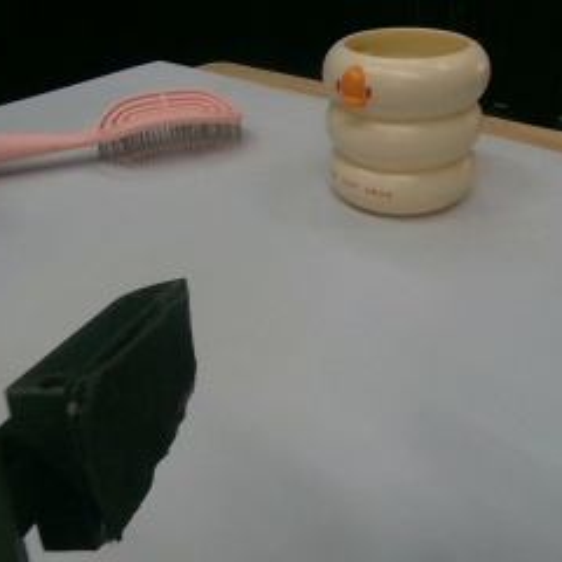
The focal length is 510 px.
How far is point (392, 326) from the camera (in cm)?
25.3
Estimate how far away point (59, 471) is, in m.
0.063
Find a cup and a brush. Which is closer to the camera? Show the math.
Cup: at (403, 115), depth ~ 29.0 cm
Brush: at (148, 125), depth ~ 39.5 cm
Compare the depths: 29.0 < 39.5
Closer: cup
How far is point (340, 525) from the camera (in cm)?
17.4
